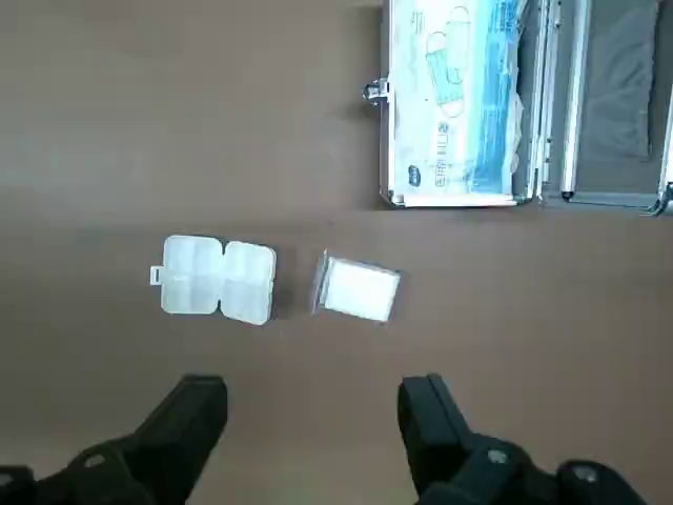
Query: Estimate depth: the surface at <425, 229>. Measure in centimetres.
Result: 56.8 centimetres
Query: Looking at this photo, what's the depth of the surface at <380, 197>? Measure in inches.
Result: 22.1 inches
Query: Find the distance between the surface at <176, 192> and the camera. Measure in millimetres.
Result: 561 millimetres
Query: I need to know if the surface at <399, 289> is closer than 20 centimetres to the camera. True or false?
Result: false
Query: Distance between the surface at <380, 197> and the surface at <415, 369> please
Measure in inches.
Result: 10.2 inches
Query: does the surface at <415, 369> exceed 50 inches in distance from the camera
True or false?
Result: false
